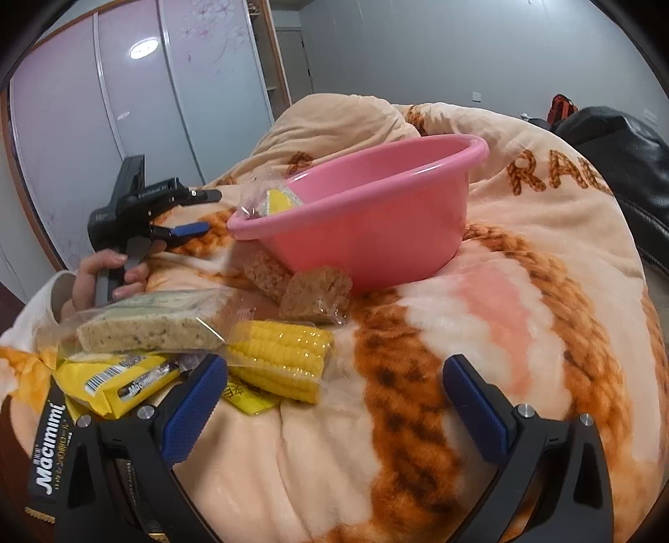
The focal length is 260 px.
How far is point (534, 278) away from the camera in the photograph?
14.8 cm

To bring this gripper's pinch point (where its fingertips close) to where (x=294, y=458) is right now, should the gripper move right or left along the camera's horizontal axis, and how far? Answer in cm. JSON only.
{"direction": "left", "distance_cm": 2.0}

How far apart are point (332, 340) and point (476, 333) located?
0.265 feet

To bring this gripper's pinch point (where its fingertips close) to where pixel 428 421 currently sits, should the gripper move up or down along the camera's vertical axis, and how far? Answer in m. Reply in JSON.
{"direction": "down", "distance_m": 0.020}

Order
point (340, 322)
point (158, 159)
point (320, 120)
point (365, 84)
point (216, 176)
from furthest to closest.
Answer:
point (365, 84), point (216, 176), point (158, 159), point (320, 120), point (340, 322)

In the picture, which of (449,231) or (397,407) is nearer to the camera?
(397,407)

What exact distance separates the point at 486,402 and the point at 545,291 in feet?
0.387

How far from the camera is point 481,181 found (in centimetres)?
36.5

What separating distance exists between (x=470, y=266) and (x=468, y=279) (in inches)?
1.91

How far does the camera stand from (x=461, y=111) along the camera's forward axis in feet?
1.332

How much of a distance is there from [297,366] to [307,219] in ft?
0.314

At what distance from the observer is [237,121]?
5.764 feet

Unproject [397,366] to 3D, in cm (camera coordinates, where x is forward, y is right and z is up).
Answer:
(12.3, 3.3, -4.1)

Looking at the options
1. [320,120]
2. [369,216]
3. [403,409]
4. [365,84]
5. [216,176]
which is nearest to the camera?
[403,409]

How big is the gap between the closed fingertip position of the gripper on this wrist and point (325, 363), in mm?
11

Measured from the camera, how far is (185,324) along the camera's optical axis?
123 mm

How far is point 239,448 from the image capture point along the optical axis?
0.356 feet

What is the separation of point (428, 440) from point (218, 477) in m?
0.099

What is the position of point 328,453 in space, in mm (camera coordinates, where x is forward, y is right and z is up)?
(102, -2, -79)

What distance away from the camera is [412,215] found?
185mm

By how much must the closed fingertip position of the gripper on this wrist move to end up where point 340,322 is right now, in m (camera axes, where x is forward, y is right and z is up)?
(0.073, 0.005, 0.007)

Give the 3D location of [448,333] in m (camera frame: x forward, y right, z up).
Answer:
(0.128, 0.062, -0.026)

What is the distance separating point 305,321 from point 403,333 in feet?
0.302

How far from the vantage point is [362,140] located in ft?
1.696

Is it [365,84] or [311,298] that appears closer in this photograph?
[311,298]

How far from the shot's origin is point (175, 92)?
1247 millimetres
